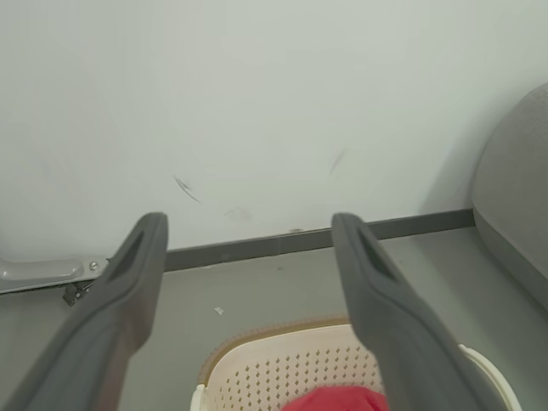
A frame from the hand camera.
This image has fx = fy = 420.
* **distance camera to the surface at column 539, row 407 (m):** 0.576
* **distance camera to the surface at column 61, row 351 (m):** 0.067
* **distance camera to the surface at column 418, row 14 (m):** 0.578
